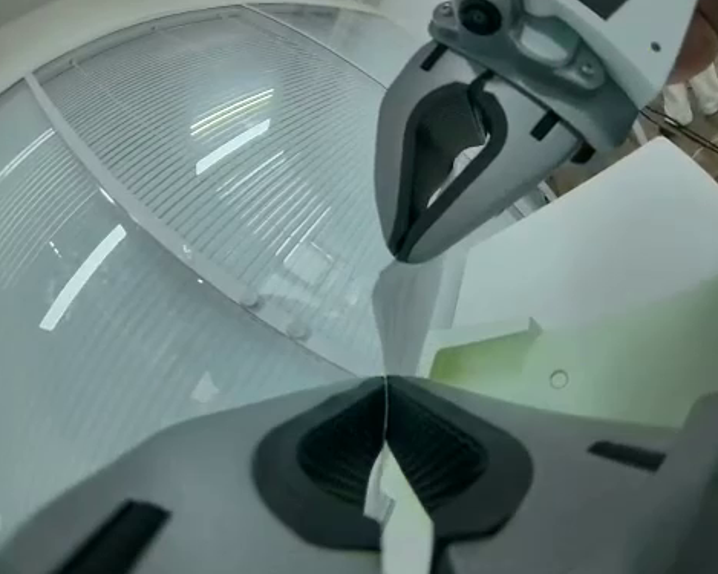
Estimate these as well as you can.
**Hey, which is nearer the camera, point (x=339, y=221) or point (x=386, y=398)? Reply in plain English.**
Between point (x=339, y=221) and point (x=386, y=398), the one that comes first in depth is point (x=386, y=398).

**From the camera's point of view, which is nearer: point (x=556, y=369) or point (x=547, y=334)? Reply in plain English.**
Of point (x=547, y=334) and point (x=556, y=369), the one nearer the lens is point (x=556, y=369).

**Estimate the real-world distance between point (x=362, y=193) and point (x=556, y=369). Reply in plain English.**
The real-world distance between point (x=362, y=193) and point (x=556, y=369) is approximately 54.1cm.

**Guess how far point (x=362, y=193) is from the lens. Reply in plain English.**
The camera depth at point (x=362, y=193) is 55.4cm.

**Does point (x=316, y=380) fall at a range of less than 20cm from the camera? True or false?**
False.

